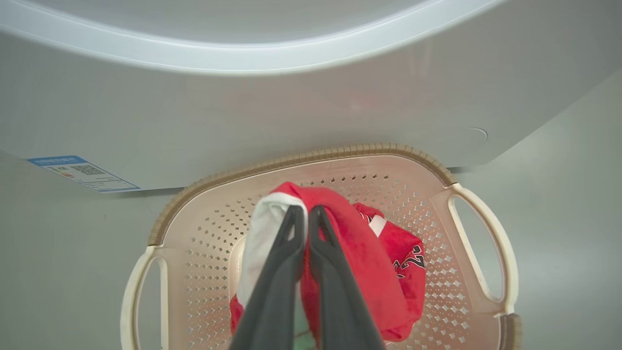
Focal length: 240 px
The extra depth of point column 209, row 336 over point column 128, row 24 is 0.081 meters.
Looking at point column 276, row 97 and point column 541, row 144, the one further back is point column 541, row 144.
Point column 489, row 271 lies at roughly 0.315 meters from the camera.
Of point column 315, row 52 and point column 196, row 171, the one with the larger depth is point column 196, row 171.
